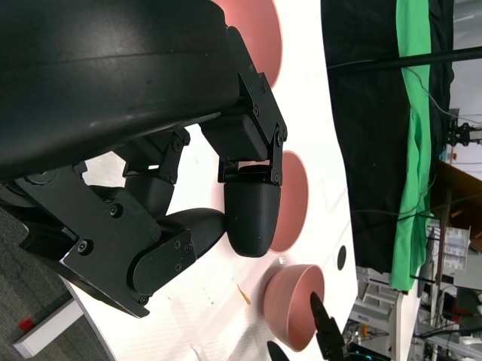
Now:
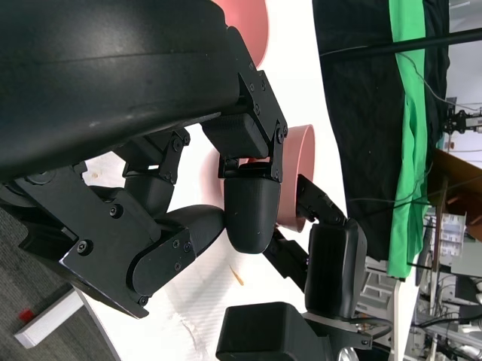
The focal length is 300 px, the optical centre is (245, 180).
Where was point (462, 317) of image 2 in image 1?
[463, 329]
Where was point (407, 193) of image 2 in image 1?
[411, 206]
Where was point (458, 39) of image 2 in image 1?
[461, 56]
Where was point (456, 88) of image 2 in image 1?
[459, 99]
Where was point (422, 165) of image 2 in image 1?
[426, 178]
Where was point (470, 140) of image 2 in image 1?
[473, 152]
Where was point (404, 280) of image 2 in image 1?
[406, 293]
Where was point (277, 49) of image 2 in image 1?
[287, 66]
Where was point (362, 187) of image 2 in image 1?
[366, 199]
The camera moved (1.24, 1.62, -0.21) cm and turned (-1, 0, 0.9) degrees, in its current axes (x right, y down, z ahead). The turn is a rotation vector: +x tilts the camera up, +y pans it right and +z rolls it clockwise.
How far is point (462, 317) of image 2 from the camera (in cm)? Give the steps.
Match in image 1: (463, 329)
Lens distortion: small
Corrected for the turn = (463, 329) rotated by (1, 0, -0.9) degrees = (463, 319)
Shift in y = 319 - 317 = 2 px, too small to triangulate
Estimated depth ≈ 270.3 cm
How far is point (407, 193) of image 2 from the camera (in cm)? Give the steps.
Match in image 1: (411, 206)
Lens distortion: small
Corrected for the turn = (411, 206) rotated by (1, 0, -0.9) degrees = (411, 198)
Shift in y = 198 - 193 = 5 px, too small to triangulate
Estimated depth ≈ 88.9 cm
